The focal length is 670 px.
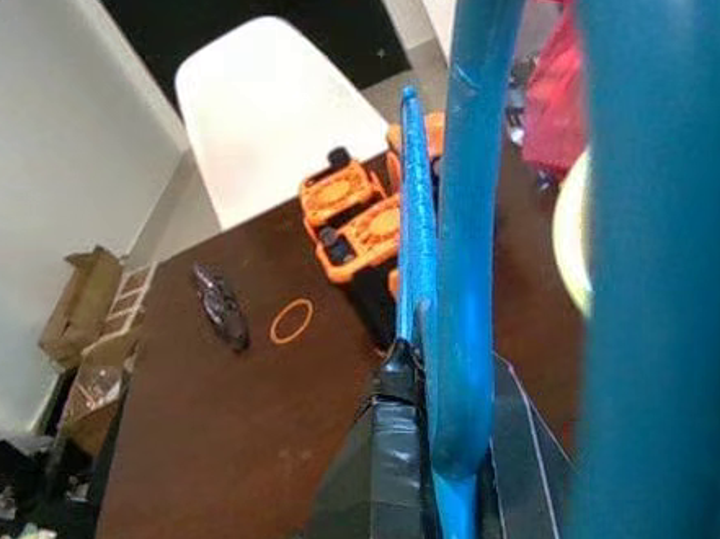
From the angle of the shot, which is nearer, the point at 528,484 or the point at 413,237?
the point at 528,484

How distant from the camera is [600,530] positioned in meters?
0.043

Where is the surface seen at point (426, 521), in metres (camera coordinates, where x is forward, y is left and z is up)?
(0.067, -0.007, -0.025)

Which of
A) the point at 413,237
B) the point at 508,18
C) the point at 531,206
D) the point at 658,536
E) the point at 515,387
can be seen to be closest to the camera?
the point at 658,536

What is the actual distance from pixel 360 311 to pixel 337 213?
0.087 m

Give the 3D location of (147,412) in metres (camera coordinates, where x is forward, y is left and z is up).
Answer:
(0.555, 0.175, -0.118)

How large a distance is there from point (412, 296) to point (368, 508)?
0.052m

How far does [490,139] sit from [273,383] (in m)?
0.455

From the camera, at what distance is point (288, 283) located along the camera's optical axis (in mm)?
609

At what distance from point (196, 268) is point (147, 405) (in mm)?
131

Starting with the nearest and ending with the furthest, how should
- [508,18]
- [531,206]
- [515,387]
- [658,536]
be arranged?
[658,536], [508,18], [515,387], [531,206]

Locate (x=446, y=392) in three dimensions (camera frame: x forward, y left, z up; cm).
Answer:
(7.0, -0.9, -1.3)

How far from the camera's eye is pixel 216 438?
1.600 ft

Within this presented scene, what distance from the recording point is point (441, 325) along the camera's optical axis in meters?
0.072

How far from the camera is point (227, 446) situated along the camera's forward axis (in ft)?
1.553

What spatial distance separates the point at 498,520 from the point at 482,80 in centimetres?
4.4

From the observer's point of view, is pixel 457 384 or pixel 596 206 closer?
pixel 596 206

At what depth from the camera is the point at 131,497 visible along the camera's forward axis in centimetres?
48.3

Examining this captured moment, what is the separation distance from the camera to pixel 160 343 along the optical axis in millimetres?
634

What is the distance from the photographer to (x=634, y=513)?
0.133 ft

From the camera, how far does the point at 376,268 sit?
428 millimetres

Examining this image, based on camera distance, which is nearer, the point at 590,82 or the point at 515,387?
the point at 590,82
